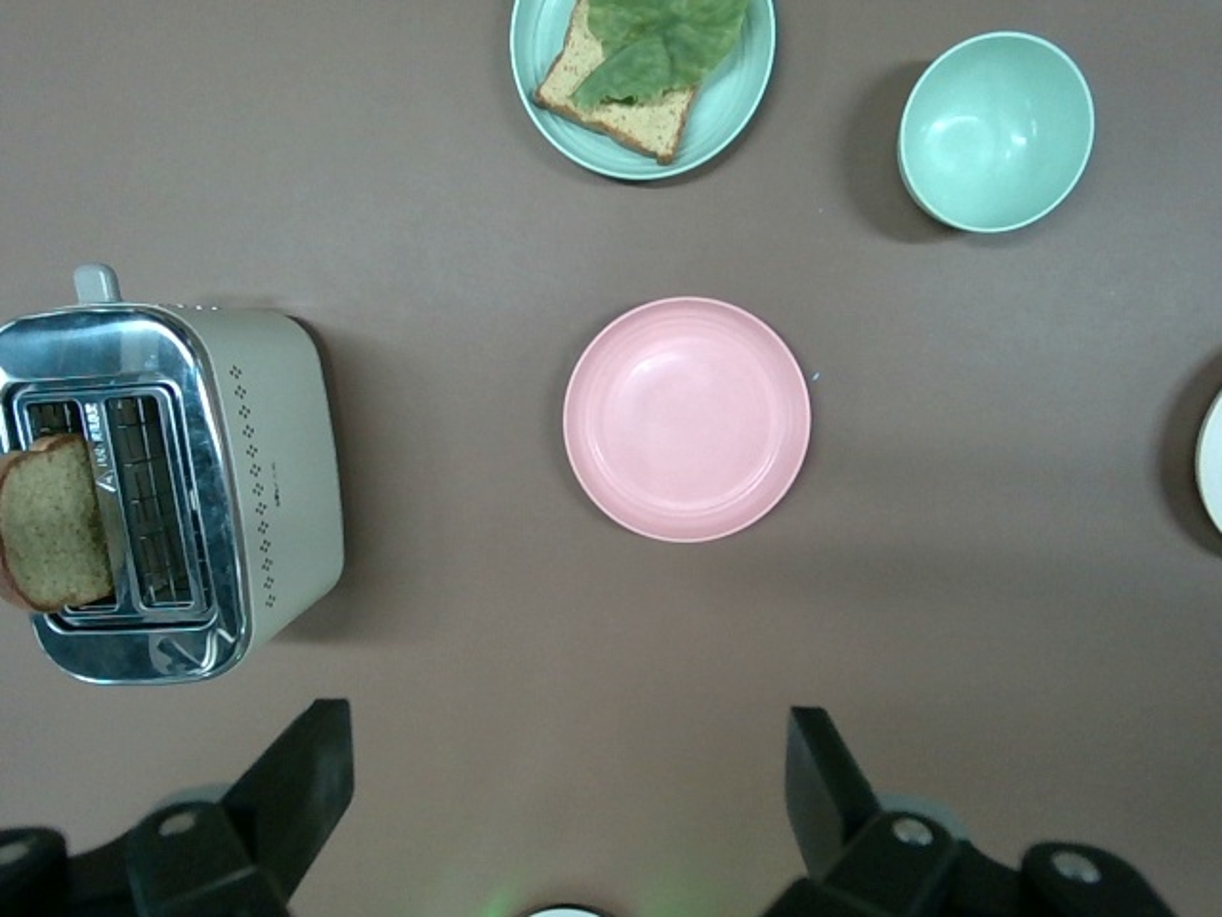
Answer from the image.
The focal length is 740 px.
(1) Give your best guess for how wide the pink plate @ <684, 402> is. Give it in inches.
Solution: 7.9
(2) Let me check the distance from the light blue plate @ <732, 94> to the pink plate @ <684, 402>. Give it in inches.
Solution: 9.4
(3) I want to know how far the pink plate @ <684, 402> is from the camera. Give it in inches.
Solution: 24.3
